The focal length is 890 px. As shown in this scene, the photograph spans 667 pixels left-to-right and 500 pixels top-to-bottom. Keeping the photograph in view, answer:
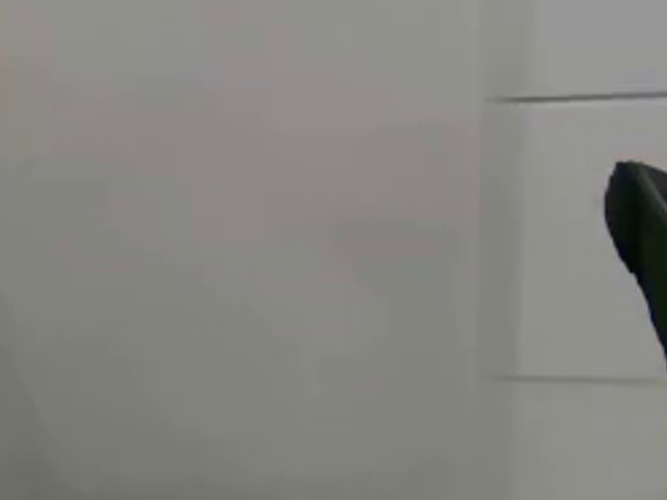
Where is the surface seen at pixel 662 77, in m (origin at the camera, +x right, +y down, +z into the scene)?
(0.181, -0.097, 0.513)

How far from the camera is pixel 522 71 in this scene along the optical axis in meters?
0.52

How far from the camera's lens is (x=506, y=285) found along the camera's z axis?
0.60 m

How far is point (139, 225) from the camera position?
605 millimetres

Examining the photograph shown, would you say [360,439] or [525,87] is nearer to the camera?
[525,87]

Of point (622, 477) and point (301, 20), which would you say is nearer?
point (301, 20)

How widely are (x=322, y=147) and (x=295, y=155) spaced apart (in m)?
0.02

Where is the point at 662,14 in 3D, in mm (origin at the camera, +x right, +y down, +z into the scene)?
(175, -127, 493)

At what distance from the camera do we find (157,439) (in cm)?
73.8

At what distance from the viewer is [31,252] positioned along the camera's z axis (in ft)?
2.07

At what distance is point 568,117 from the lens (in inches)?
20.85

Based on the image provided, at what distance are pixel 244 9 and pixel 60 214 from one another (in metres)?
0.21

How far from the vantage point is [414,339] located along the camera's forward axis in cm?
63.8

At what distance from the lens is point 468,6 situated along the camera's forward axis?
496 mm

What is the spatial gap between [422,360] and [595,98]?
0.23 m

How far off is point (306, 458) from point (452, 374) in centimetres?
15.0

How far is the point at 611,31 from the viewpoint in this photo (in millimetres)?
499

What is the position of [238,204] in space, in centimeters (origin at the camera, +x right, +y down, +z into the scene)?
(-6.4, -3.1, 58.7)

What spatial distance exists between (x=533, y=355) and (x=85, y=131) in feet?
1.12

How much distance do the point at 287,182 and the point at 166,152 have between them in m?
0.08
